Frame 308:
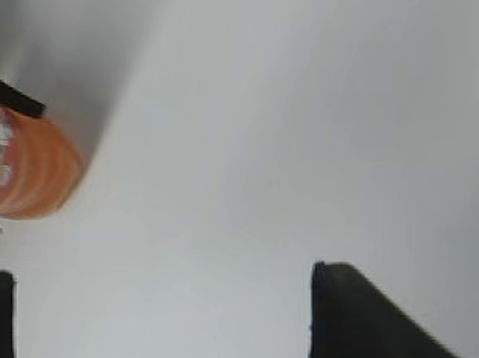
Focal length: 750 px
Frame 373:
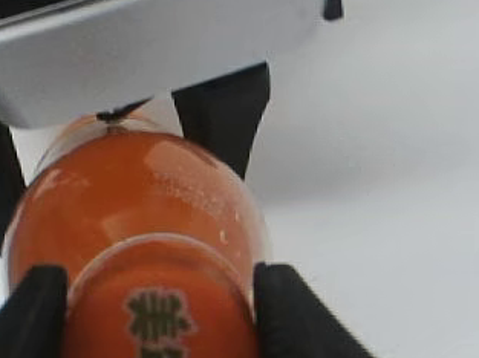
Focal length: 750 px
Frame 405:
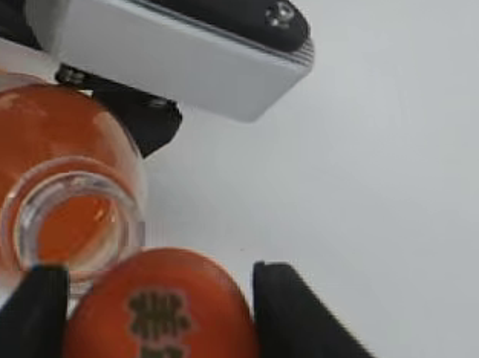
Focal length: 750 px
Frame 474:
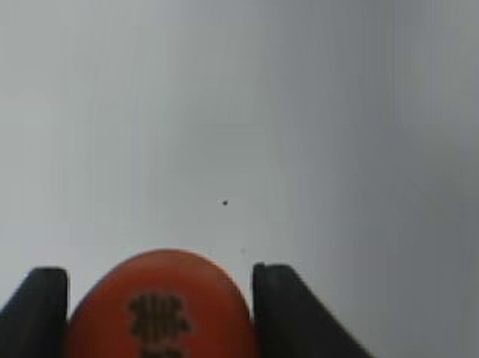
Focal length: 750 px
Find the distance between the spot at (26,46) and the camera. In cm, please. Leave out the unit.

23.4

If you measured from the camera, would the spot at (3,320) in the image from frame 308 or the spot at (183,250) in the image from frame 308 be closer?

spot at (3,320) in the image from frame 308

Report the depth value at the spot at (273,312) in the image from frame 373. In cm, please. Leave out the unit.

10.2

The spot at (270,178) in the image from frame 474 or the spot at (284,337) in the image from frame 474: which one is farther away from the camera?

spot at (270,178) in the image from frame 474

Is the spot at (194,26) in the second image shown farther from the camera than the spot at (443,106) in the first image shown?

No

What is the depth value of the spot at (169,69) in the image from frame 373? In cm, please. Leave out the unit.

13.8

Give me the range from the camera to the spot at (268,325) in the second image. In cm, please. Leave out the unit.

10.2

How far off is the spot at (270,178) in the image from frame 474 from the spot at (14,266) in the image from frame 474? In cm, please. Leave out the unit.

8.5

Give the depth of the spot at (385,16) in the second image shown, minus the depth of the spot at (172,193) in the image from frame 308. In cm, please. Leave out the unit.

-6.5

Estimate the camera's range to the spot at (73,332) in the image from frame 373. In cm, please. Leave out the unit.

10.2

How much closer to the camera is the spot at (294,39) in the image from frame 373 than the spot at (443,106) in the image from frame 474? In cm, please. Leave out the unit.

8.8

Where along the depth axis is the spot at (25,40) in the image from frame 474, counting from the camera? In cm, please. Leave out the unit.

23.4

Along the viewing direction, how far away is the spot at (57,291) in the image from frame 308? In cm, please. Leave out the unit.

42.0

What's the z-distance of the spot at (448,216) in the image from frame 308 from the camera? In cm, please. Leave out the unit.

41.2

